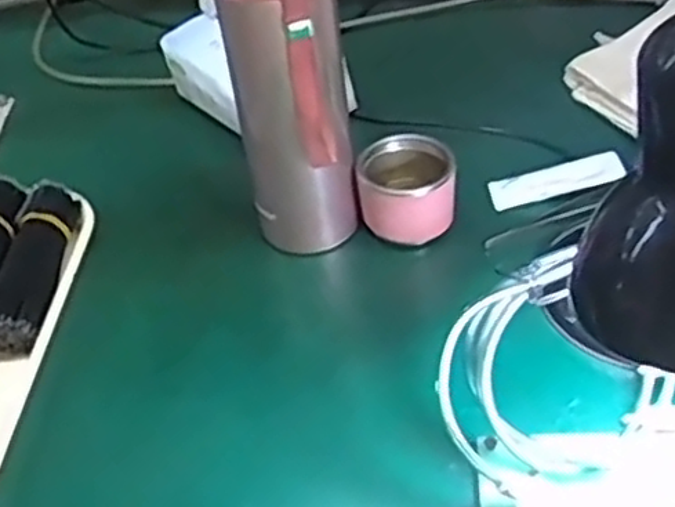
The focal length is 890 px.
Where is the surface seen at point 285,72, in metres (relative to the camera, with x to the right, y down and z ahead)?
(-0.031, -0.110, 0.536)

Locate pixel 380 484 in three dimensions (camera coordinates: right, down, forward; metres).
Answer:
(0.025, 0.130, 0.505)

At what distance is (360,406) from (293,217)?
5.69 inches

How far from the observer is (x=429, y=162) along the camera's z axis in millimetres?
633

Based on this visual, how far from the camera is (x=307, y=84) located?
21.11 inches

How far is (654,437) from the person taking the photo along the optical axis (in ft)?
1.627

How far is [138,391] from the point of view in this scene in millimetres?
565

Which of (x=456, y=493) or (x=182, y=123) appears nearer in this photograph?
(x=456, y=493)

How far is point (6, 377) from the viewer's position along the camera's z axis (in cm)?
56.8

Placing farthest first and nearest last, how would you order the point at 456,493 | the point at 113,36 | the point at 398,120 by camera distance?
1. the point at 113,36
2. the point at 398,120
3. the point at 456,493

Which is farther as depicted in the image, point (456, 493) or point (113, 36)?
point (113, 36)

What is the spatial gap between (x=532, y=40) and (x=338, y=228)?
0.300 m

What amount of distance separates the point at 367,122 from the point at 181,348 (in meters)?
0.269

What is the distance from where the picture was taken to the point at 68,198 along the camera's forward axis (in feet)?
2.144

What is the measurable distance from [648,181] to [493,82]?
44.0 cm

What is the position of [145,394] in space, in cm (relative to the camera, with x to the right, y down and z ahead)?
(-12.0, 8.8, 56.4)

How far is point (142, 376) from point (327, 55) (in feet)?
0.774

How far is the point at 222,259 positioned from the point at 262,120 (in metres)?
0.127

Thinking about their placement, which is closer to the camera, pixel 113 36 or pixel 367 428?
pixel 367 428

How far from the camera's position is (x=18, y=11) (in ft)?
2.998

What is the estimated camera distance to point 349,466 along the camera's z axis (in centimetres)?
52.0

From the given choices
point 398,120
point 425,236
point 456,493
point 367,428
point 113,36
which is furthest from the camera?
point 113,36

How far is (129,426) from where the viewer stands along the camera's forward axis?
54.8 centimetres
